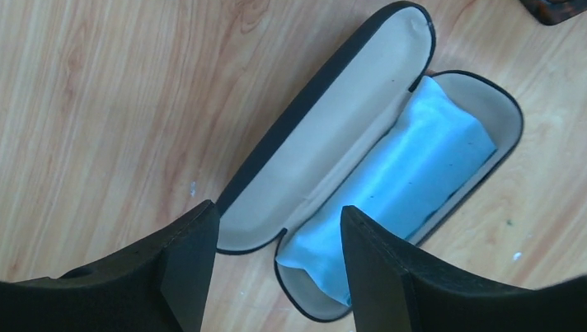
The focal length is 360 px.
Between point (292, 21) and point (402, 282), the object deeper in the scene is point (292, 21).
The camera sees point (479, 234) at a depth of 23.8 centimeters.
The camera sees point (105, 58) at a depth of 19.7 centimeters.
